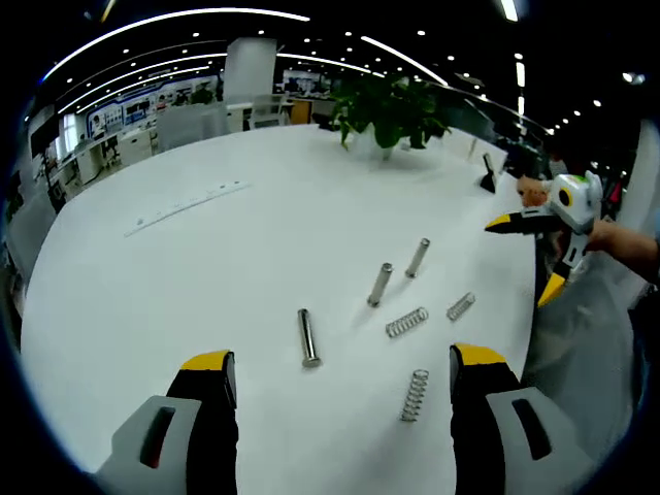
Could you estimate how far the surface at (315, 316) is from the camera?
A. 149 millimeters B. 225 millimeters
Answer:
B
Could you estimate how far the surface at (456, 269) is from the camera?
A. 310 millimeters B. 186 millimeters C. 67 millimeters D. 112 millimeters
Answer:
A
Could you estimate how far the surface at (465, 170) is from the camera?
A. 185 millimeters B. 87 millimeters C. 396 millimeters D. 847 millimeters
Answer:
D
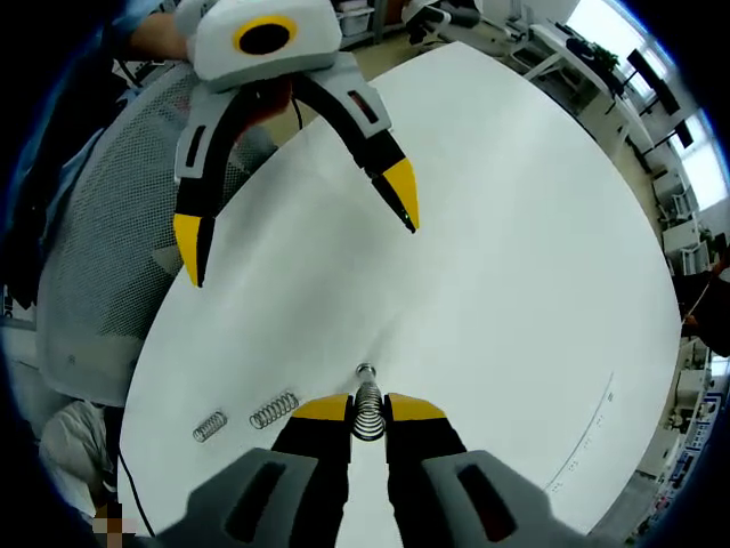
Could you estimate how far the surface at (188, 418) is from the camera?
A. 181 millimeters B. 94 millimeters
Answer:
A
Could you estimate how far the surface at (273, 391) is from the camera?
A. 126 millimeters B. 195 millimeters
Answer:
B
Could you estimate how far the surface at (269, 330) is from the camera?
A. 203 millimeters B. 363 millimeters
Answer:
A
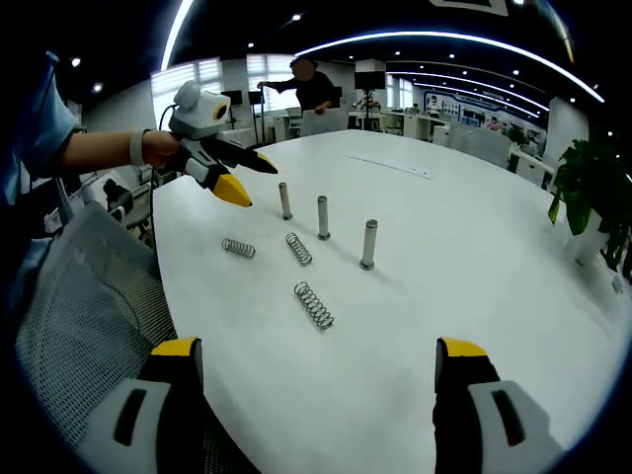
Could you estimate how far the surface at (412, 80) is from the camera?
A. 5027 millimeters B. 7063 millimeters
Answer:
A
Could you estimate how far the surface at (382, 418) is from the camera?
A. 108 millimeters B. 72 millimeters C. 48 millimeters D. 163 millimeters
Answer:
A
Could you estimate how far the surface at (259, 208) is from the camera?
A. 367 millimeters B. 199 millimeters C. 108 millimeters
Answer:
A
